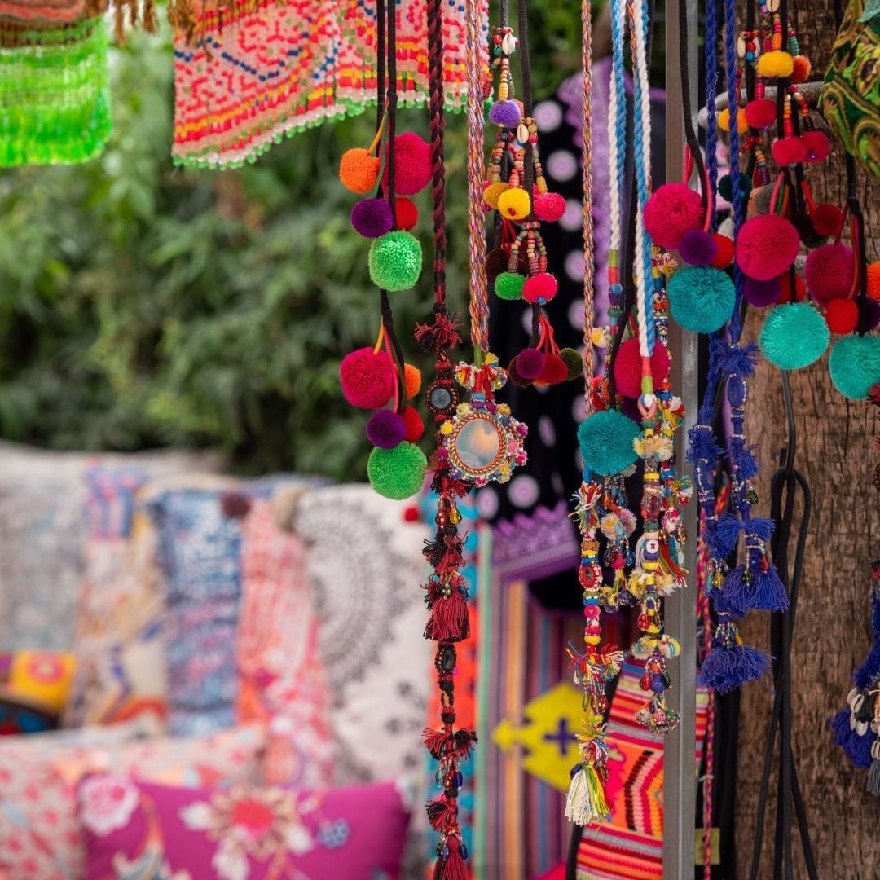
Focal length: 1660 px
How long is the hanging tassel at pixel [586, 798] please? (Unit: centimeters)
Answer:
4.1 cm
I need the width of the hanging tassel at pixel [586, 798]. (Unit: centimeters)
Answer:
2.7 cm
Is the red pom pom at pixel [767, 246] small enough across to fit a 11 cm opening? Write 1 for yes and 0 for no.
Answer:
1
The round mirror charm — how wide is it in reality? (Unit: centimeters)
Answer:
5.5 cm
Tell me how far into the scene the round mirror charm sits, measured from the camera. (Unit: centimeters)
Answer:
112.6 cm
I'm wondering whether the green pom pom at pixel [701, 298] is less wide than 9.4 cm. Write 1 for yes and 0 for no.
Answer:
1
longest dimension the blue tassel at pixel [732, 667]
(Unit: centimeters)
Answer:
5.1 cm
